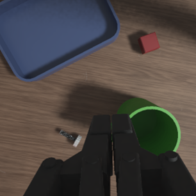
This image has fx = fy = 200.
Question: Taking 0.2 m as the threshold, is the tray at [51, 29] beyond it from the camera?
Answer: yep

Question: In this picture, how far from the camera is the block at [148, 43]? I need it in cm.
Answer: 29.4 cm

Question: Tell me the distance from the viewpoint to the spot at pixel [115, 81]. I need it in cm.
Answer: 32.5 cm

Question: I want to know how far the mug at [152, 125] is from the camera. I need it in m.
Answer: 0.325 m

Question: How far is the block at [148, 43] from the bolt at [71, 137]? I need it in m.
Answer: 0.187 m

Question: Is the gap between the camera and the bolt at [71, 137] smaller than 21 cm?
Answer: nope

